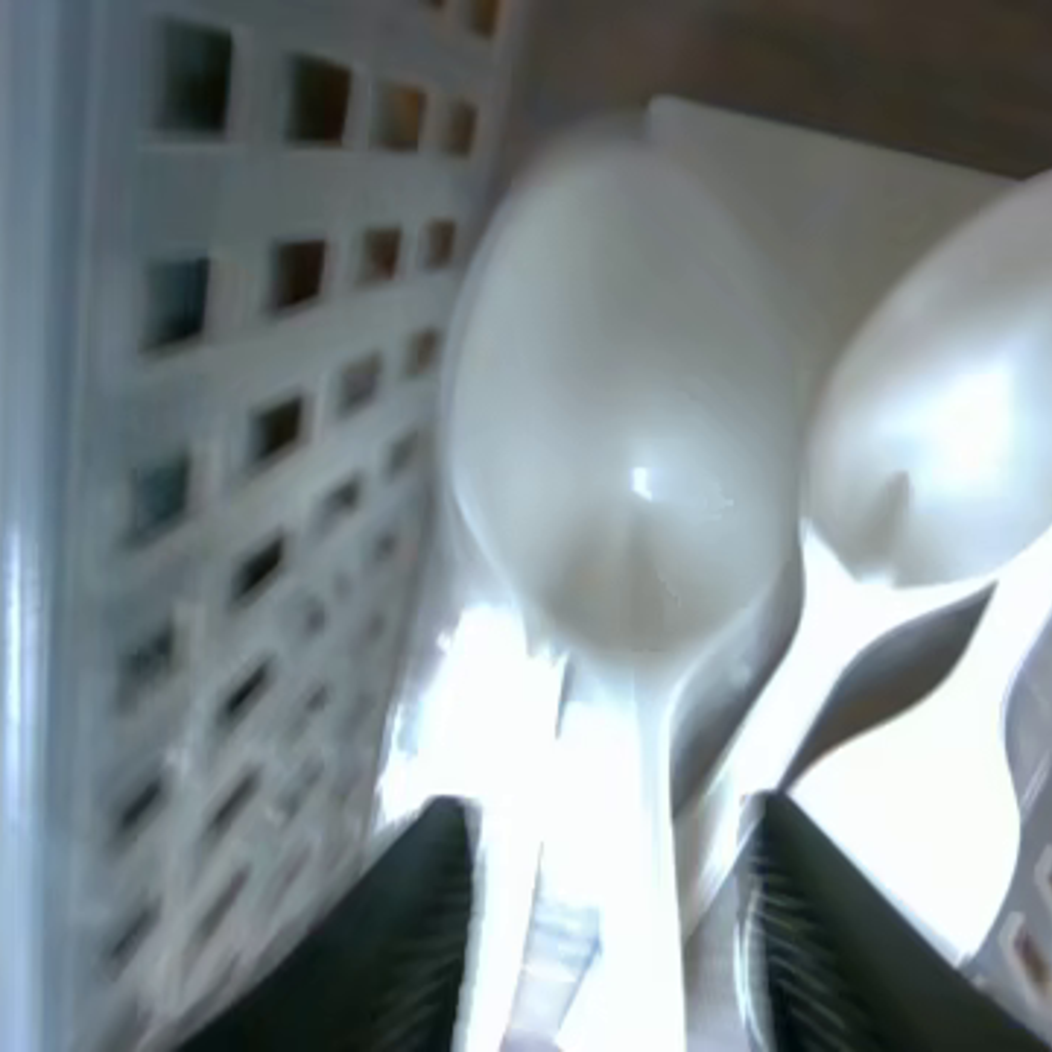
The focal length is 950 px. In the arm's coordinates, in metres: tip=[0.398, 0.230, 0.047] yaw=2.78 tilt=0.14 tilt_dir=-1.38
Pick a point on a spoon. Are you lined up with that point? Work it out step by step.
Spoon: at (620, 442)
Spot straight below the gripper: (622, 652)
Error right in the image ≈ -0.001 m
Error up in the image ≈ 0.033 m
Image right, in the arm's axes = (cos(yaw), sin(yaw)) = (cos(2.78), sin(2.78)) = (-0.935, 0.354)
Image up, in the arm's axes = (-sin(yaw), cos(yaw)) = (-0.354, -0.935)
Move = error right · image right + error up · image up = -0.001 · (-0.935, 0.354) + 0.033 · (-0.354, -0.935) = (-0.011, -0.031) m
New position = tip + move = (0.398, 0.230) + (-0.011, -0.031) = (0.387, 0.199) m
Distance to move = √((-0.011)² + (-0.031)²) = 0.033 m
Lined up (within 0.02 m)? 0.033 ≥ 0.02, so no
